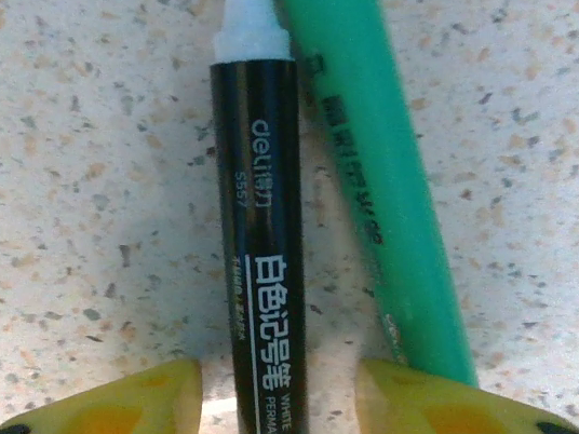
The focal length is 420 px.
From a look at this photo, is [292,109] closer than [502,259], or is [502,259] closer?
[292,109]

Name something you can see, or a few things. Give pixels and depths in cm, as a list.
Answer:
- uncapped black pen (260, 284): 7.3 cm

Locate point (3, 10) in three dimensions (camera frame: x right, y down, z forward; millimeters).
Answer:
(-50, -36, 72)

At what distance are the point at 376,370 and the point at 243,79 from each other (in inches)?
2.31

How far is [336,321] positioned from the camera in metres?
0.093

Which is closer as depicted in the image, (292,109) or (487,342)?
(292,109)

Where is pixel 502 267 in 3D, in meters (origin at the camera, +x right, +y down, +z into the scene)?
(0.046, 0.011, 0.093)

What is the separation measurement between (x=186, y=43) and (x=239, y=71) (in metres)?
0.018

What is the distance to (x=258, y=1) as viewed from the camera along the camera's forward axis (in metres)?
0.068

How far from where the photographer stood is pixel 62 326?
87 mm

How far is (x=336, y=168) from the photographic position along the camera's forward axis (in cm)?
8.5

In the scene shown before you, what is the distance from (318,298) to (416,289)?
22 millimetres

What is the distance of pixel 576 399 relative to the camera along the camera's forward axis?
0.104 m

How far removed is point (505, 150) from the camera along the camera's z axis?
0.286 ft

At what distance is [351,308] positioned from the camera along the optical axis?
3.64 inches

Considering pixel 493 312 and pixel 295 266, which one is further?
pixel 493 312

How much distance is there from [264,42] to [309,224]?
0.119 feet

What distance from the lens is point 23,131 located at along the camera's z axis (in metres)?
0.077
